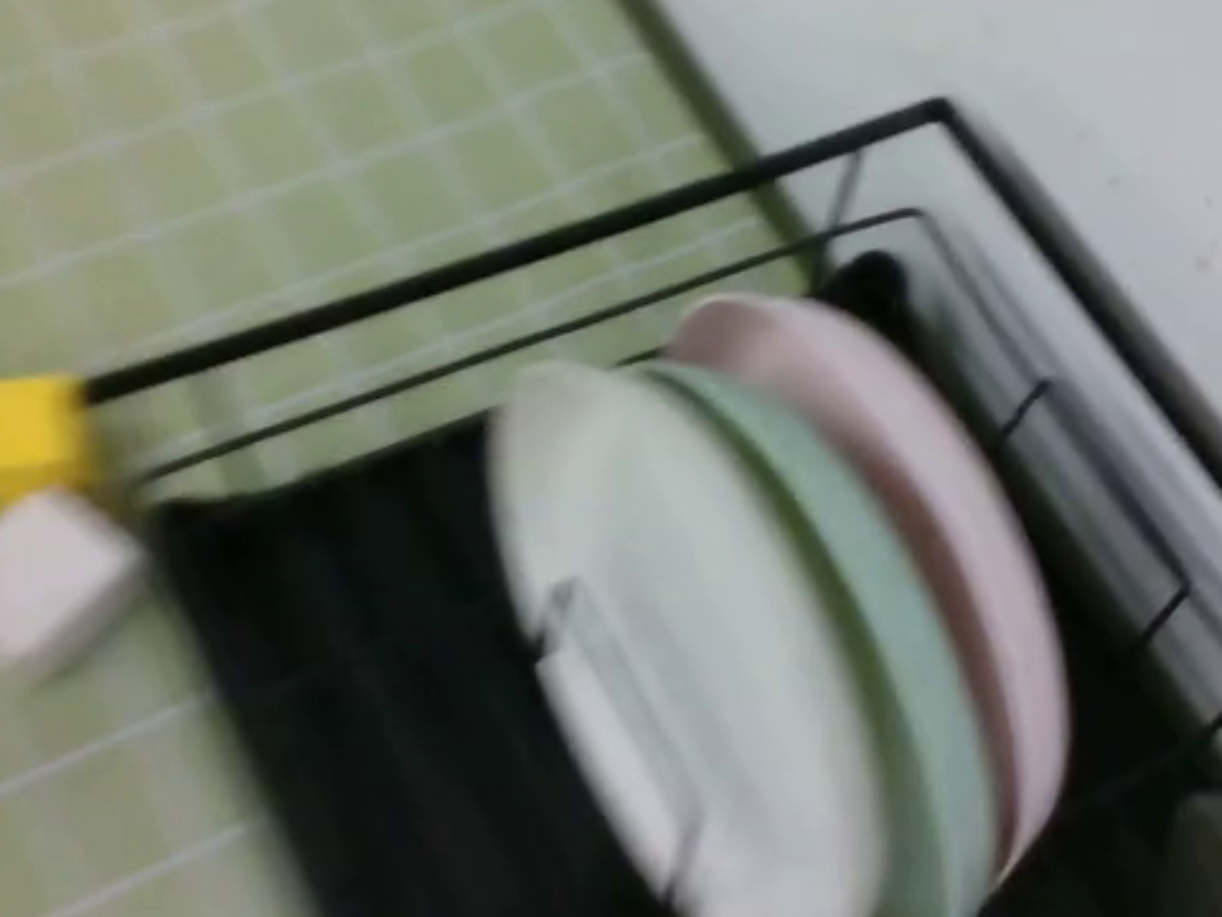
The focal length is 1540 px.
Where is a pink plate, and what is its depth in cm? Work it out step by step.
Pixel: (809, 356)
Edges: (755, 295), (1063, 774)
Apparent size = sqrt((1063 - 755)^2 + (774 - 295)^2) = 569 px
Real size: about 15.2 cm
Distance = focal length * real size / apparent size = 1540 * 15.2 / 569 = 41.1 cm
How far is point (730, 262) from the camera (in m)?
0.64
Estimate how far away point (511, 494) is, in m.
0.48
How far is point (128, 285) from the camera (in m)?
0.60
